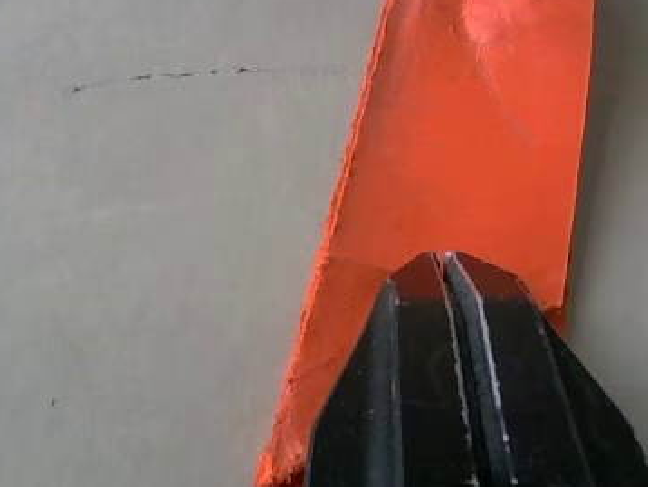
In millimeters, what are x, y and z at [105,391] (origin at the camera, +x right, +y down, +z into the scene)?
(-30, 20, 102)

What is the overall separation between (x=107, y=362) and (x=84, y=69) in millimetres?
53

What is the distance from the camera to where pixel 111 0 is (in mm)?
132

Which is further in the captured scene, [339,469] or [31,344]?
[31,344]

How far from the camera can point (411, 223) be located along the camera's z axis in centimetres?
10.9

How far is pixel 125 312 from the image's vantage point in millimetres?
107

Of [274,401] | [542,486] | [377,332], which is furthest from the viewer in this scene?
[274,401]

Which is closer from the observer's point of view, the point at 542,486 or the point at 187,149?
the point at 542,486

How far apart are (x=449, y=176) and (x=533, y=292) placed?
0.023 metres

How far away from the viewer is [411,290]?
8.6 cm

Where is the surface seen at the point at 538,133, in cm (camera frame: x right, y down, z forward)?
(3.5, -1.8, 11.4)

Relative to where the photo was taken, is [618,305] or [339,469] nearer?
[339,469]

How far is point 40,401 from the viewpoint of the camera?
0.101m

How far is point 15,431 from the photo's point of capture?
0.327 feet

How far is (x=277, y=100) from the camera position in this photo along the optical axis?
0.121 meters

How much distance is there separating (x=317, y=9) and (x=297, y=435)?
2.98 inches

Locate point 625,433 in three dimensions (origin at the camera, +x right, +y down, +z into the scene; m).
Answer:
(0.027, 0.017, 0.063)

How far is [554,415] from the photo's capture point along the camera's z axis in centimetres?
6.3

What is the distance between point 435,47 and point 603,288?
51 millimetres

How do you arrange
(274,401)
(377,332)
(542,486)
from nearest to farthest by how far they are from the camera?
(542,486) → (377,332) → (274,401)

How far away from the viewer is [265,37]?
12.7 centimetres

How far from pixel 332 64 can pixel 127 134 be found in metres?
0.036
